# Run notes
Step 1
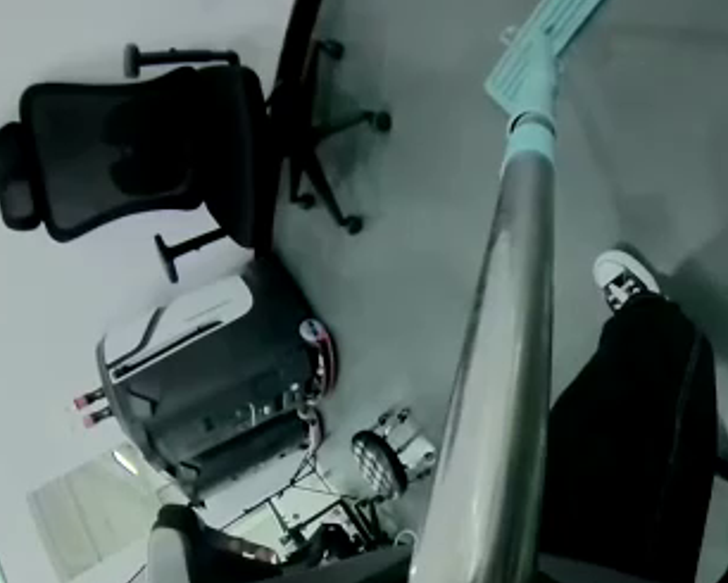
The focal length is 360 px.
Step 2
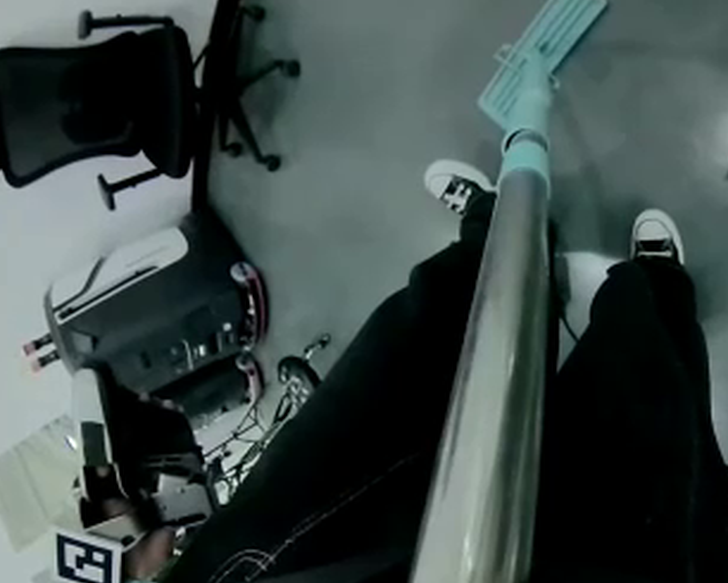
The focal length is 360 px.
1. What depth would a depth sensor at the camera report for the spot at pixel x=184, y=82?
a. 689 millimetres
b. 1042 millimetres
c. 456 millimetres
b.
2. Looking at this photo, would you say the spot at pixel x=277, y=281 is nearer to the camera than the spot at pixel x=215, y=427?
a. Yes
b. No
a.
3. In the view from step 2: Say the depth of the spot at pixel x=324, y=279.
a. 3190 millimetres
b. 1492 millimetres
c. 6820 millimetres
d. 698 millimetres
b.
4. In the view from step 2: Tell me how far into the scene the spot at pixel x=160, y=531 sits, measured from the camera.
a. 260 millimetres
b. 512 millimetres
a.
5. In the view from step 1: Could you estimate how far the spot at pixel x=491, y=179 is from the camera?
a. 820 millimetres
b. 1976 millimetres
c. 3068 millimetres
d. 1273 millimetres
a.
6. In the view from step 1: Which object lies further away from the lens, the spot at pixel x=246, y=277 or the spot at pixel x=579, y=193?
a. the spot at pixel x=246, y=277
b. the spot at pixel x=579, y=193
a.
